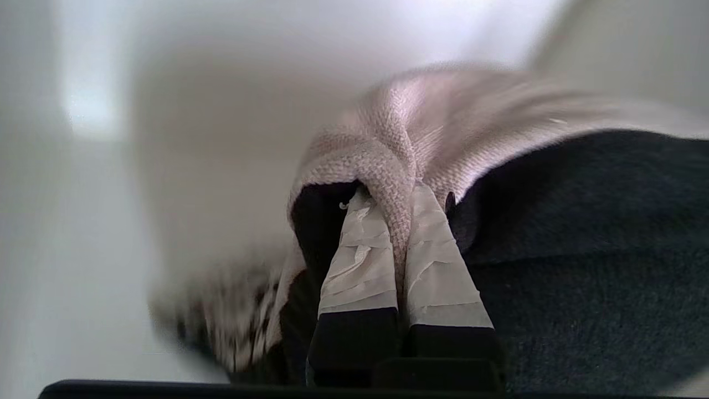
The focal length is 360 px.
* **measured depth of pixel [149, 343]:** 283 mm
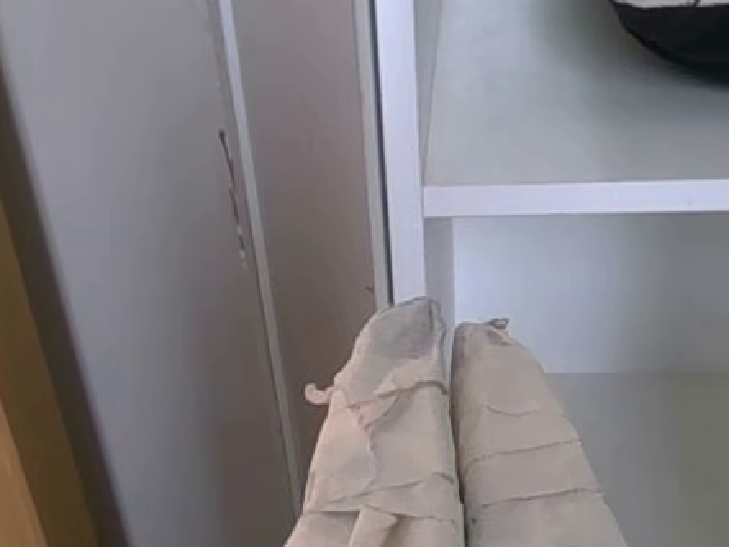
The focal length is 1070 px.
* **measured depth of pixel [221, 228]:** 482 mm
